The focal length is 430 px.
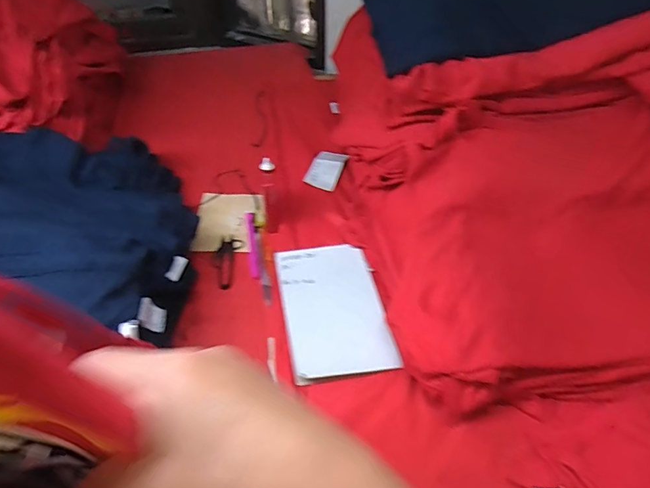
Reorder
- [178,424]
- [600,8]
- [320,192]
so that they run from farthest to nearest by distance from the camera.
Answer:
[320,192] → [600,8] → [178,424]

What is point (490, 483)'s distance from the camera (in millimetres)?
440

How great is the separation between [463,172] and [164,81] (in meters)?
0.681

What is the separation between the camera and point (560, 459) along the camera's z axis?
1.443 ft

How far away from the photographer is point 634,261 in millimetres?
556

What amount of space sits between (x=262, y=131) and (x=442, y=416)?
60.5 cm

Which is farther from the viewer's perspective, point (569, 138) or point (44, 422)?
point (569, 138)

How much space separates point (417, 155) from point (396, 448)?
0.366 meters

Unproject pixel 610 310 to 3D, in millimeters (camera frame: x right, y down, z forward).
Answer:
(338, 79, 522)

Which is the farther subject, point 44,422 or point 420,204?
point 420,204

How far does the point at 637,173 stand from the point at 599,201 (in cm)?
6.4

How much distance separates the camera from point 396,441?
46.5cm

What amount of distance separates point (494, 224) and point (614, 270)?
0.506 feet

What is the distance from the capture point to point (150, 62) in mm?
1001

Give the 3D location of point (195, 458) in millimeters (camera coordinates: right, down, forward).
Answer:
(-44, 73, 146)

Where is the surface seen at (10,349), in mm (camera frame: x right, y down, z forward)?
(-177, 59, 237)

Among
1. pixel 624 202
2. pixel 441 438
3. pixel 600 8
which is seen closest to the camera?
pixel 441 438

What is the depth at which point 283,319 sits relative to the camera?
0.564 meters

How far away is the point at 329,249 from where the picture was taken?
636 mm

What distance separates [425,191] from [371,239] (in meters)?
0.102

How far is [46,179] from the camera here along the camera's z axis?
0.544 meters

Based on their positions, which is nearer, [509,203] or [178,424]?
[178,424]

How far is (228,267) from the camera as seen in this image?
0.620 metres
